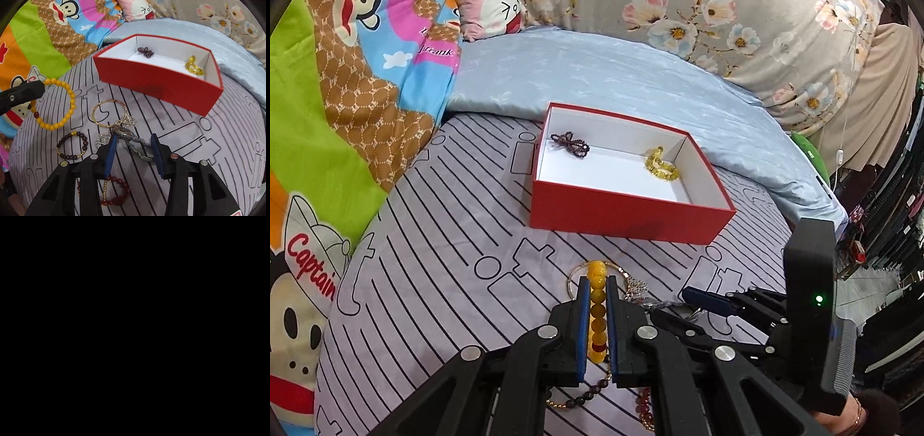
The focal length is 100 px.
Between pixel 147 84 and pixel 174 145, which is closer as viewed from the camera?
pixel 174 145

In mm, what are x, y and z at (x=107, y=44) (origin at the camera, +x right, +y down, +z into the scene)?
(-119, -303, 383)

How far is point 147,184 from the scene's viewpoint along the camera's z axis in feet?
0.347

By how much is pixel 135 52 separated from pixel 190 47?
17.1 centimetres

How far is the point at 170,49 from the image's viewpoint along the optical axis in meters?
0.242

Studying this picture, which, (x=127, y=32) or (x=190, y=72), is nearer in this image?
(x=190, y=72)

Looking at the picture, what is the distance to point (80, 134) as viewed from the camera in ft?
0.494

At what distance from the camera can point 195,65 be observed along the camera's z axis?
0.220 m

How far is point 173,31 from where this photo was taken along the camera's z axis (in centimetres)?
35.9

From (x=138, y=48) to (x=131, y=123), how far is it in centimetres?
25.9

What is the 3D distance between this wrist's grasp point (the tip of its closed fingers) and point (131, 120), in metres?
0.037

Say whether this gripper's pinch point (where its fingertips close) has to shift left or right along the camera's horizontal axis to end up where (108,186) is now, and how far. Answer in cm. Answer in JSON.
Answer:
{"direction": "left", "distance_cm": 3.4}

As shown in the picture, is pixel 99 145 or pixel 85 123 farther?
pixel 85 123

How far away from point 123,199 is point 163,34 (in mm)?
498

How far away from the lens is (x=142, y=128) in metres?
0.149

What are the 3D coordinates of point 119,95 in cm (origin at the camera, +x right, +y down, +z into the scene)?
(-2.6, -3.1, 19.1)

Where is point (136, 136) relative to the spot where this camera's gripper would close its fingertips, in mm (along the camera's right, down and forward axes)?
(3, -1, 13)

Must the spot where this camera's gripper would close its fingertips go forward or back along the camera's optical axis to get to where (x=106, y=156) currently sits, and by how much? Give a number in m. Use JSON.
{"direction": "back", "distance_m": 0.050}

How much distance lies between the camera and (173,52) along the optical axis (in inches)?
9.58

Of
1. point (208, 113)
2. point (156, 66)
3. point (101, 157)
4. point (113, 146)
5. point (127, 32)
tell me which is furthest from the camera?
point (127, 32)

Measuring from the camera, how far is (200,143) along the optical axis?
0.124 metres

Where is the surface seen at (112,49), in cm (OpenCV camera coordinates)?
(-4.9, -14.6, 20.7)

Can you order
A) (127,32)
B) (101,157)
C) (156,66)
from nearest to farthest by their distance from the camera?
(101,157)
(156,66)
(127,32)

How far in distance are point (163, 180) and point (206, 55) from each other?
0.298m

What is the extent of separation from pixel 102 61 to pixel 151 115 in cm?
12.8

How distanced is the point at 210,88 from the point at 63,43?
493 mm

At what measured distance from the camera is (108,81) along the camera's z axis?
0.209 m
